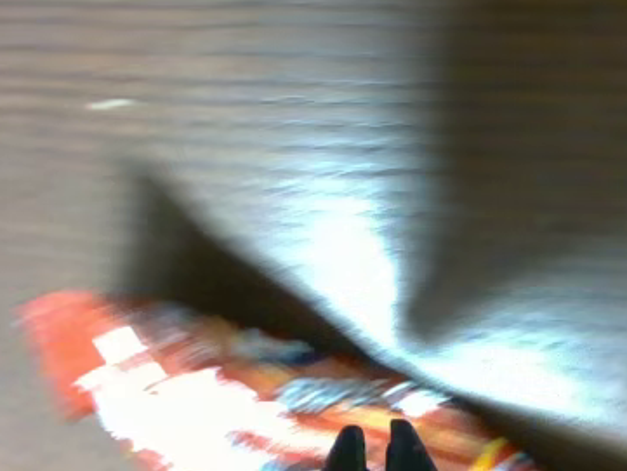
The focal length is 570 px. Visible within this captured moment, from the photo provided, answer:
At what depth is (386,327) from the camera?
107 millimetres

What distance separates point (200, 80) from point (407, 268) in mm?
48

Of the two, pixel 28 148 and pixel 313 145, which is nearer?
pixel 313 145

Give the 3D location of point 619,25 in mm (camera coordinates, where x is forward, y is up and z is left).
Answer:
(74, 29, -42)

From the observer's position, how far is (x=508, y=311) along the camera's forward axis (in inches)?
3.81

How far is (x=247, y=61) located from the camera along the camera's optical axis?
0.311ft

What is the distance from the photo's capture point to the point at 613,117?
7.9 centimetres

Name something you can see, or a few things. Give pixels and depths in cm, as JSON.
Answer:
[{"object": "packet", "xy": [247, 423], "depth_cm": 10.8}]

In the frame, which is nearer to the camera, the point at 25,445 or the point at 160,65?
the point at 160,65

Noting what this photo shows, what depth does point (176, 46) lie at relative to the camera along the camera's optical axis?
0.321ft

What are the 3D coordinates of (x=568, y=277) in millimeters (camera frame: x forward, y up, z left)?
(90, -7, -43)

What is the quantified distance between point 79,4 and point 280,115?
0.039 metres

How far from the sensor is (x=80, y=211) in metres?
0.120

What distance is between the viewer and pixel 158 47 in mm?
99

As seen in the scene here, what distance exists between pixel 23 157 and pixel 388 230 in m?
0.075

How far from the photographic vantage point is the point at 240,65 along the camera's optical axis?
3.75 inches
